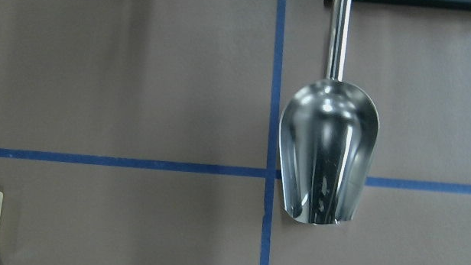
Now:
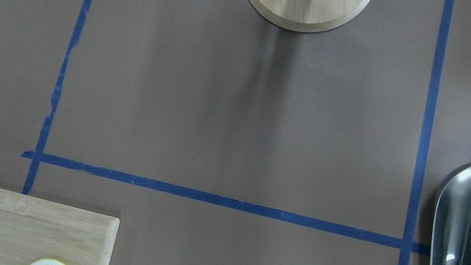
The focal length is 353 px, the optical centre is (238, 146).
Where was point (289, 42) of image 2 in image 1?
[144, 2]
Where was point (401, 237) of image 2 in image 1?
[264, 167]
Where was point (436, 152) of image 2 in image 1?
[289, 85]
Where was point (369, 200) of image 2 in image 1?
[233, 138]
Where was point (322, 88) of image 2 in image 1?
[179, 41]
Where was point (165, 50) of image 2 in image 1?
[27, 26]
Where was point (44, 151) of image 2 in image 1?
out of view
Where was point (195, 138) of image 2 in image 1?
[65, 106]
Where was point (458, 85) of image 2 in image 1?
[302, 20]
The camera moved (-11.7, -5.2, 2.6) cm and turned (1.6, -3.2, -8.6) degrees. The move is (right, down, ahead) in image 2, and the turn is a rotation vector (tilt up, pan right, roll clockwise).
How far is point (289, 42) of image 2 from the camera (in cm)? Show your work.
Match in image 1: (144, 2)
Lens distortion: small
Corrected for the turn = (144, 2) rotated by (-1.6, 3.2, 8.6) degrees = (187, 4)
Disparity in x = 187 - 289 = -102 px
Pixels from centre = 187 - 238 = -51 px
Depth = (focal length · move right - pixels from centre · move ahead) / disparity = (353 · (-11.7) - (-51) · 2.6) / (-102) = (-4130.1 - (-132.6)) / (-102) = -3997.5 / (-102) = 39.2 cm
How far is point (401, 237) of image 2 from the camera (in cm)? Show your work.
Match in image 1: (264, 167)
Lens distortion: small
Corrected for the turn = (264, 167) rotated by (-1.6, 3.2, 8.6) degrees = (280, 182)
Disparity in x = 280 - 401 = -121 px
Pixels from centre = 280 - 238 = 42 px
Depth = (focal length · move right - pixels from centre · move ahead) / disparity = (353 · (-11.7) - 42 · 2.6) / (-121) = (-4130.1 - 109.2) / (-121) = -4239.3 / (-121) = 35.0 cm
